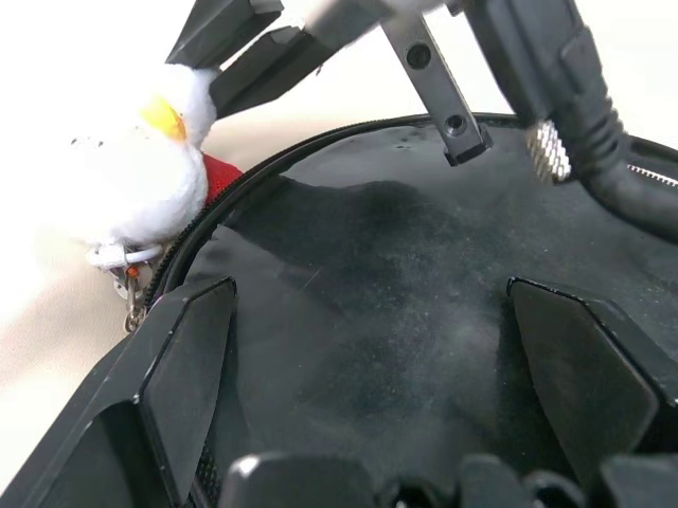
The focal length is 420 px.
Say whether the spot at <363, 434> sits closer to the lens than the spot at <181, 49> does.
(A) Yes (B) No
A
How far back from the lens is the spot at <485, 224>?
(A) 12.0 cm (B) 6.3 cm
A
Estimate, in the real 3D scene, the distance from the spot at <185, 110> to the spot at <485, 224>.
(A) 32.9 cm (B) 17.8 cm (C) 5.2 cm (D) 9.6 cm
D
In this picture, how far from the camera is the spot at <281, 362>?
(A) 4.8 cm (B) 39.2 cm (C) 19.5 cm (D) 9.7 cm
D
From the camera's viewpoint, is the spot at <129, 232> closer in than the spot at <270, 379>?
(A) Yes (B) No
B
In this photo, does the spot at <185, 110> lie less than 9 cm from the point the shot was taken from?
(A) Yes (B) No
B
